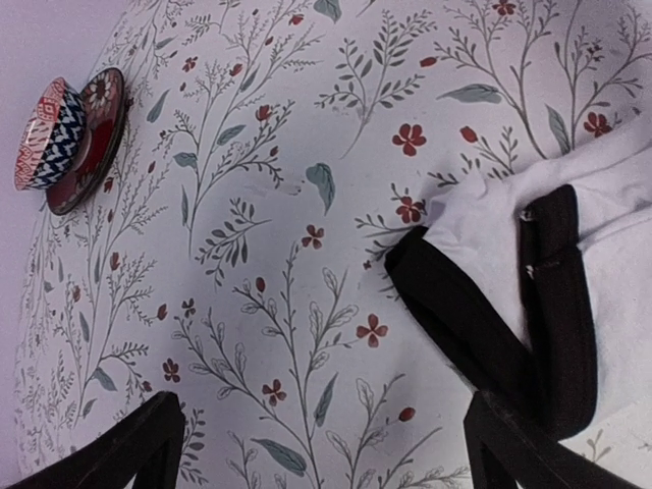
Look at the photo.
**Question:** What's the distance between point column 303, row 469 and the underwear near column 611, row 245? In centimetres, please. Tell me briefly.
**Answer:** Roughly 17.3 cm.

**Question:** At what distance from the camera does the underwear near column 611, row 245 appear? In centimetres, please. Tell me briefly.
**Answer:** I'd estimate 9.6 cm.

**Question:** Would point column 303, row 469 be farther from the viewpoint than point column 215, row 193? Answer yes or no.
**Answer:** No

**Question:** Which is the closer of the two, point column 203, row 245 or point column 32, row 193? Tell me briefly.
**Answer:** Point column 203, row 245 is closer to the camera.

